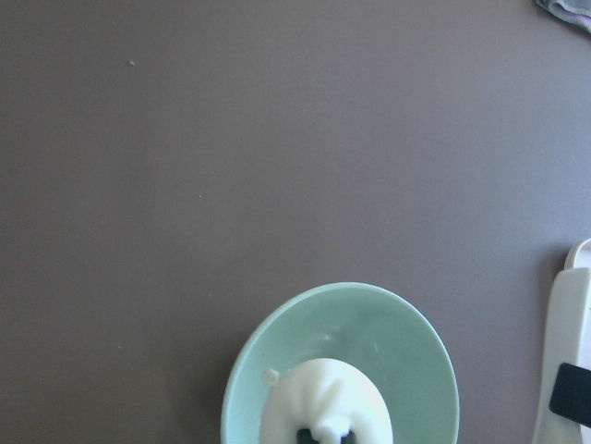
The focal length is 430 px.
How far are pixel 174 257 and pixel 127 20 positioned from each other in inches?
6.16

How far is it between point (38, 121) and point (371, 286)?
0.697 ft

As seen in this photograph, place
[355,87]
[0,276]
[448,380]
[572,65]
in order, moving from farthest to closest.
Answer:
[572,65]
[355,87]
[448,380]
[0,276]

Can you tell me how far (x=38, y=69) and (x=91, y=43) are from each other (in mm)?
35

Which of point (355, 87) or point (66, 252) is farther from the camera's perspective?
point (355, 87)

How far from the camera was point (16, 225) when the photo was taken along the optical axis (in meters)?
0.235

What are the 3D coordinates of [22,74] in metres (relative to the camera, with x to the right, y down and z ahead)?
(-0.159, -0.087, 0.249)

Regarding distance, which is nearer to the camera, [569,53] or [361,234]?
[361,234]

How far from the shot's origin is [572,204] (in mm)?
391

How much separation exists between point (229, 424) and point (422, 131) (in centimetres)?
25.7

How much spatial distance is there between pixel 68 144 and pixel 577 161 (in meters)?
0.427

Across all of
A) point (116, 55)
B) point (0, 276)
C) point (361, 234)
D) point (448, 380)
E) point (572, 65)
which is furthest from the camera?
point (572, 65)

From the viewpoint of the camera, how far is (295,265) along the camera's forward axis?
0.287m

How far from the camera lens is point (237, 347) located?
0.867ft

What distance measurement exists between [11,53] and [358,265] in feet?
0.828

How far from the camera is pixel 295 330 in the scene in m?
0.255

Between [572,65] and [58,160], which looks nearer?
[58,160]

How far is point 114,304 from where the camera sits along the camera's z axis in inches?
9.62

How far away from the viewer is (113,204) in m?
0.254

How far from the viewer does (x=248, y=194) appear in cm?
28.4

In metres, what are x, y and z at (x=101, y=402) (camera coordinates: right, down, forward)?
(-0.106, 0.097, 0.233)

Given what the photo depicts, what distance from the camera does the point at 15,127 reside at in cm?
24.3

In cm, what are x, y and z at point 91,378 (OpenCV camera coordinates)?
(-11.1, 8.4, 23.4)
